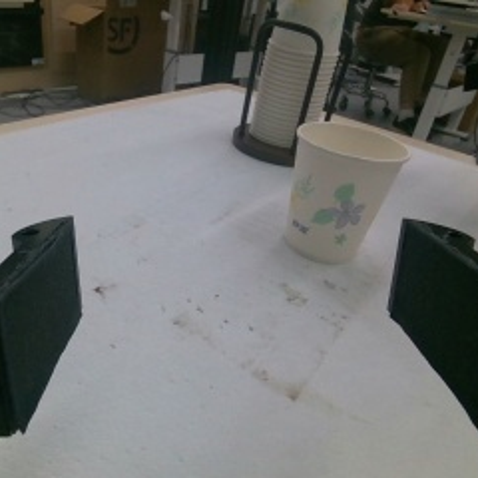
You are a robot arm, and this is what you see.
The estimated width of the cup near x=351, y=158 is 5.7 cm.
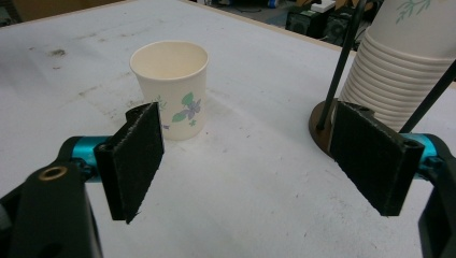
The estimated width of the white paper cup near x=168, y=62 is 5.5 cm.
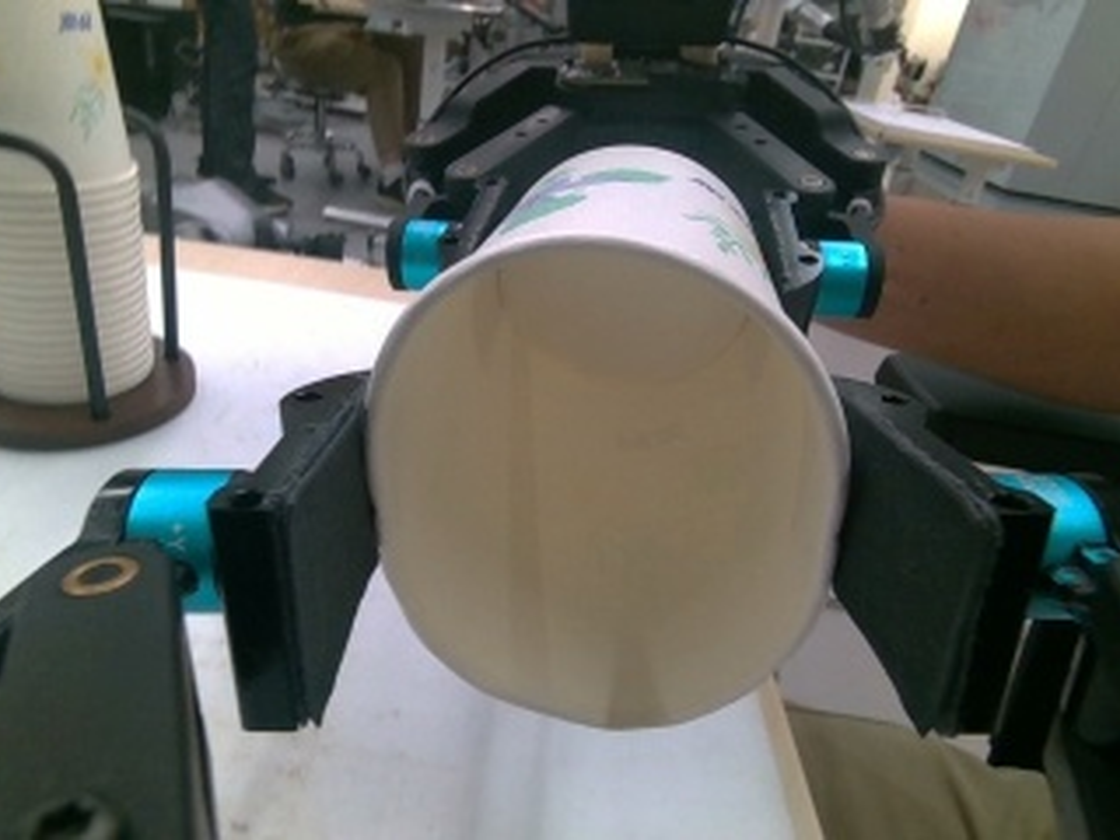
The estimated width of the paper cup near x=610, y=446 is 5.8 cm.
